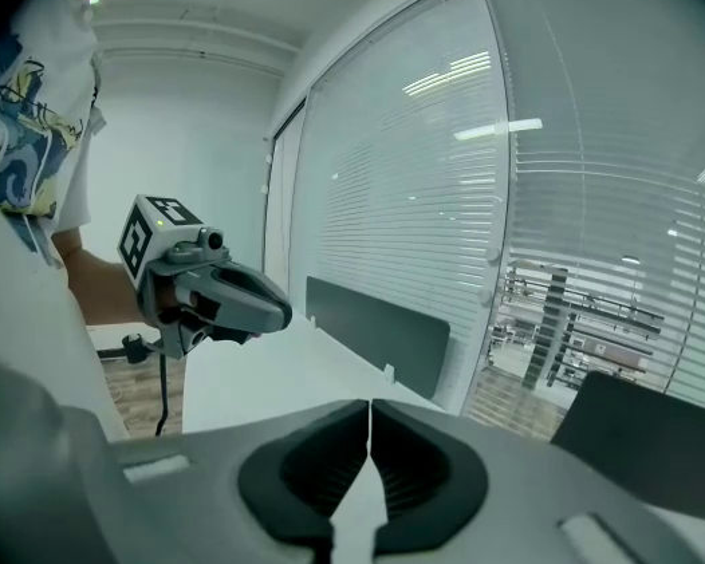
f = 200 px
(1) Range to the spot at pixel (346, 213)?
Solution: 82.8 centimetres
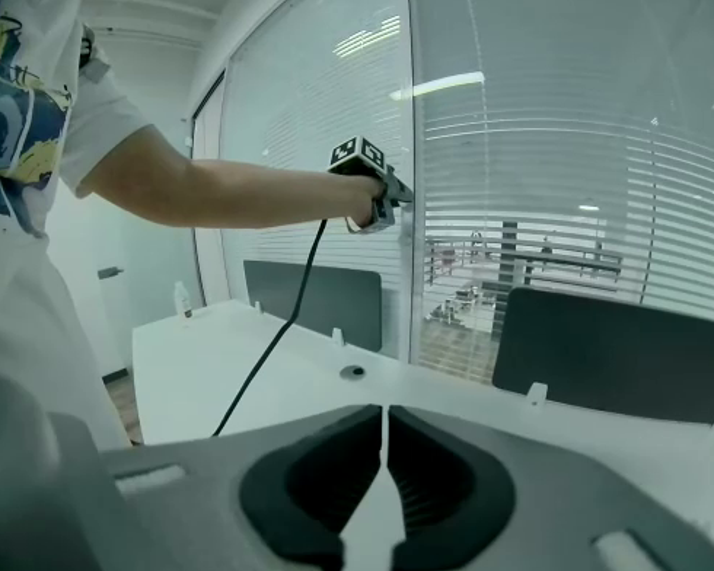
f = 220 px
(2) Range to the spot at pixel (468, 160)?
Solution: 40.8 centimetres
